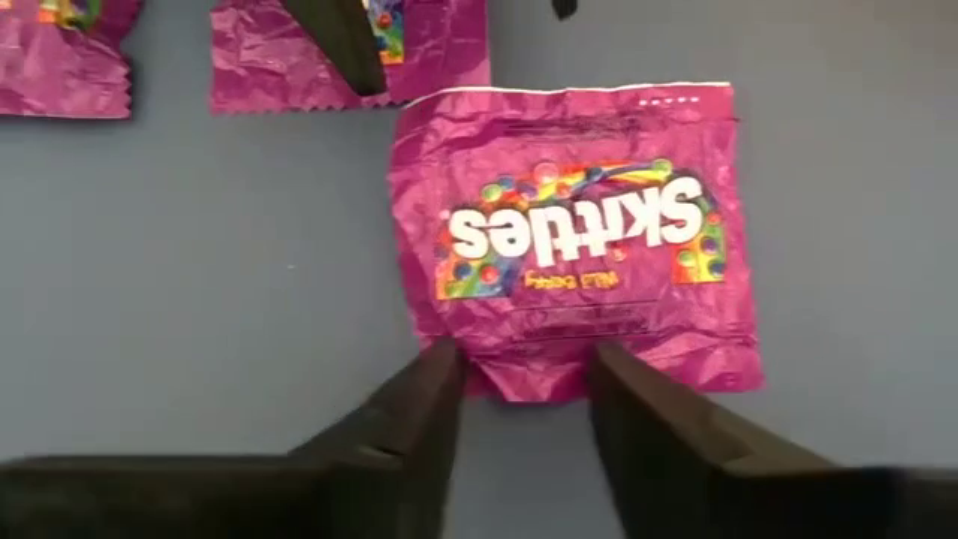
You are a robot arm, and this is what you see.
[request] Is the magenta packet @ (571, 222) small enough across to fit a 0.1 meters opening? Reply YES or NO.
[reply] YES
